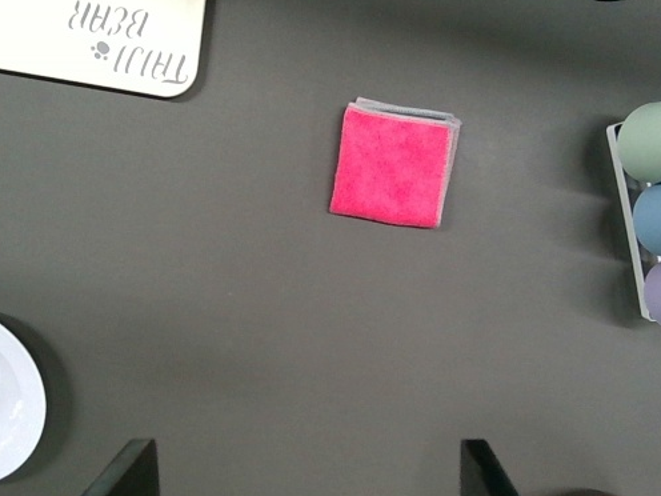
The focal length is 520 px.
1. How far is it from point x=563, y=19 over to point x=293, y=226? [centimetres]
Just about 35.6 centimetres.
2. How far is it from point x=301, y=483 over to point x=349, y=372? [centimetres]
Just about 15.1 centimetres.
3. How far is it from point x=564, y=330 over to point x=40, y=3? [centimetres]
Just about 67.3 centimetres.
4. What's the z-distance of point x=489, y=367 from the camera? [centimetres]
Approximately 58.7 centimetres.
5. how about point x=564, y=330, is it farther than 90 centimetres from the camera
no
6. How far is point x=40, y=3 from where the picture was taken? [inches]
21.9 inches from the camera.
